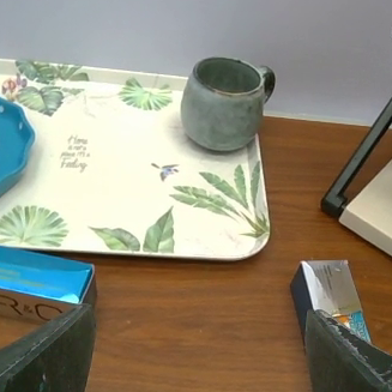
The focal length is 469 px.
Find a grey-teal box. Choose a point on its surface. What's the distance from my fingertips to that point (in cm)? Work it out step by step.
Where the fingertips would meet: pixel (199, 322), depth: about 14.8 cm
Grey-teal box: pixel (331, 295), depth: about 41.7 cm
Forward = object depth - fingertip depth = 41.7 - 14.8 = 26.9 cm
Right of the fingertips: about 10.3 cm
Down from the fingertips: about 2.1 cm
Straight-line distance = sqrt(forward^2 + right^2 + down^2) = sqrt(26.9^2 + 10.3^2 + 2.1^2) = 28.9 cm
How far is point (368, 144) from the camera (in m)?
0.504
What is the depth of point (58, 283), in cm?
37.6
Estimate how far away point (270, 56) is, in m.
0.613
